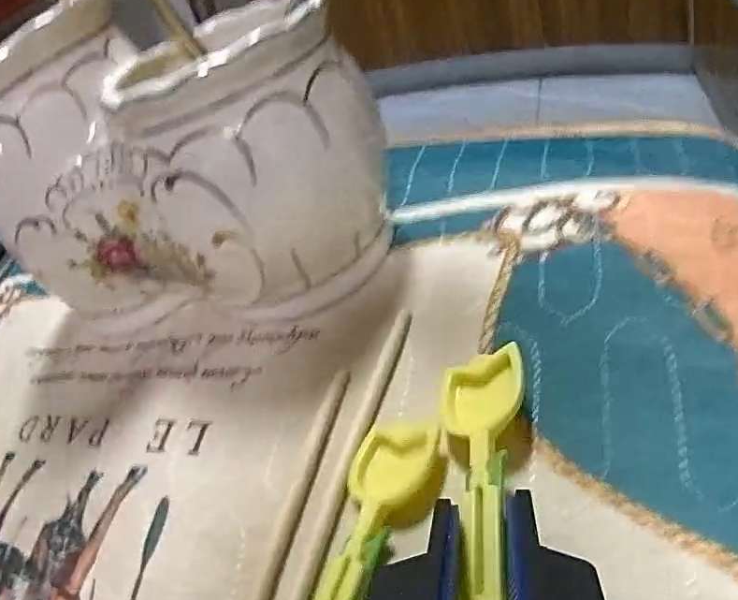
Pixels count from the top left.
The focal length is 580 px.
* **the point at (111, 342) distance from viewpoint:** 240 mm
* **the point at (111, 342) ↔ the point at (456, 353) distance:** 158 mm
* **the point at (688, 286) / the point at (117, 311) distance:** 218 mm
